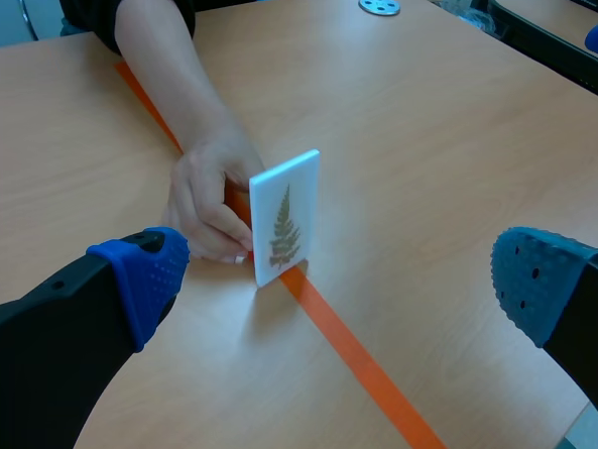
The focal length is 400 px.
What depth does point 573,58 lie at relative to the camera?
2.187 feet

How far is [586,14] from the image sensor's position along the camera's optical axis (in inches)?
30.18

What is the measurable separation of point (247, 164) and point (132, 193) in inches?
4.71

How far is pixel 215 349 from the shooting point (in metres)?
0.291

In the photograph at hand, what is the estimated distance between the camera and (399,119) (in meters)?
0.483

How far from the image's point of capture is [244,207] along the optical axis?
1.214 feet

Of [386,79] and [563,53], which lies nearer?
[386,79]

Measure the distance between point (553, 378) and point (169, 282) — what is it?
323 millimetres

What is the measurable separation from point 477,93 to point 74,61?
1.717ft

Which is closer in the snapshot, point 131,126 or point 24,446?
point 24,446

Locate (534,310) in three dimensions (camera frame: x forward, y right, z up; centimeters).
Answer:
(9.2, 5.6, -2.0)

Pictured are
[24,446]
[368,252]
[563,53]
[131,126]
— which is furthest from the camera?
[563,53]

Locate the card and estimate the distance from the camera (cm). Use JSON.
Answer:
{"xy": [284, 217], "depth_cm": 28.6}

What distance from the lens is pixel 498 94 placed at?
0.545 metres

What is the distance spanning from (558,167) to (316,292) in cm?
34.5

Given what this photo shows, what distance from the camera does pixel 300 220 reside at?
30.1 centimetres

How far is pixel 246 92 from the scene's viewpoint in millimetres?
482

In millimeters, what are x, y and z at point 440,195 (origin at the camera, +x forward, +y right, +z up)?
(411, 148, 31)
